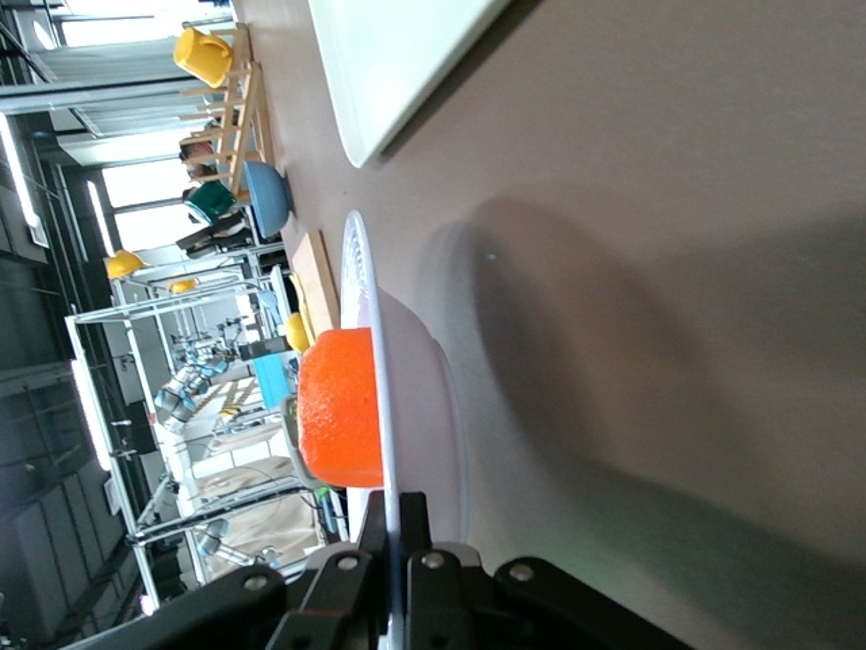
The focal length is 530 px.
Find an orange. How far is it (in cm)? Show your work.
Pixel: (338, 412)
Edge pixels: (332, 330), (342, 485)
Apparent span = √((342 - 332)² + (485 - 330)²) = 155 px
Actual span ≈ 6.3 cm
Distance = focal length · actual span / apparent span = 530 · 6.3 / 155 = 21.5 cm
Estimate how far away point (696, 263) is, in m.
0.127
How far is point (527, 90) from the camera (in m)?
0.175
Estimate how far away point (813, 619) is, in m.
0.119
